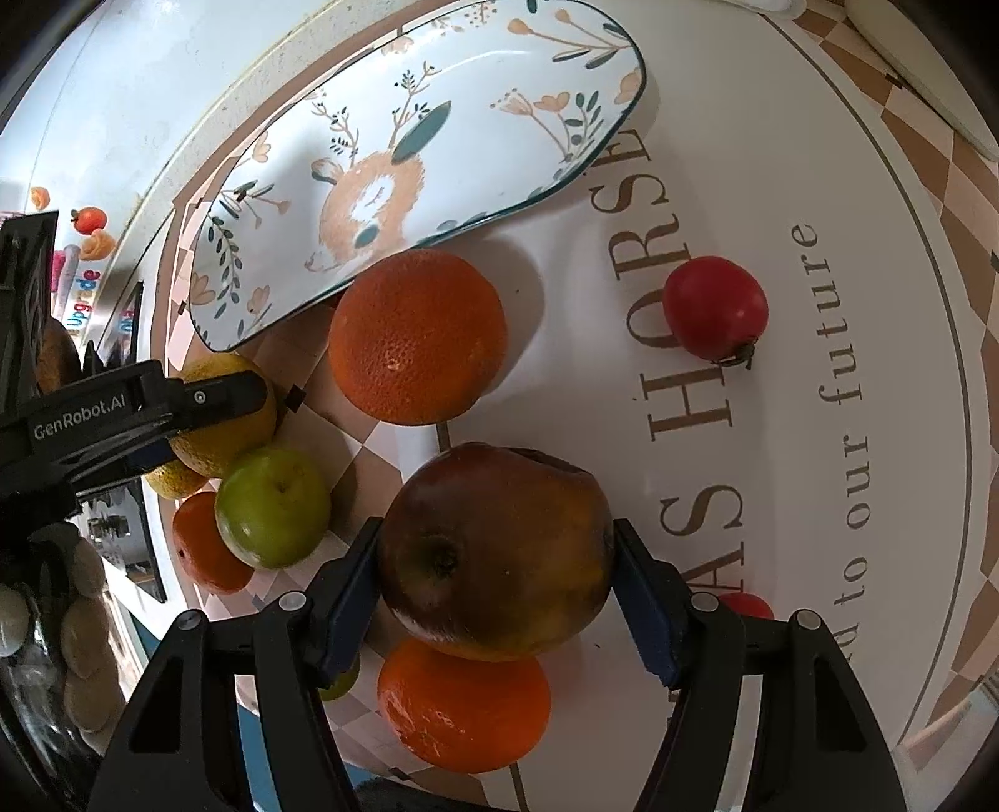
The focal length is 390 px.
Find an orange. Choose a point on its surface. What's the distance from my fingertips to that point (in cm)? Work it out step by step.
Where the fingertips would meet: pixel (500, 530), depth ~ 12.9 cm
Orange: pixel (416, 335), depth ~ 9.4 cm
Ahead = object depth - fingertip depth = 9.4 - 12.9 = -3.5 cm
Right of the fingertips ~ -2.1 cm
Down from the fingertips ~ -5.9 cm
Straight-line distance = sqrt(ahead**2 + right**2 + down**2) = sqrt((-3.5)**2 + (-2.1)**2 + (-5.9)**2) = 7.2 cm
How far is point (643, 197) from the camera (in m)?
0.116
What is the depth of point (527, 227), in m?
0.132
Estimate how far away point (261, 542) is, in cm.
13.1
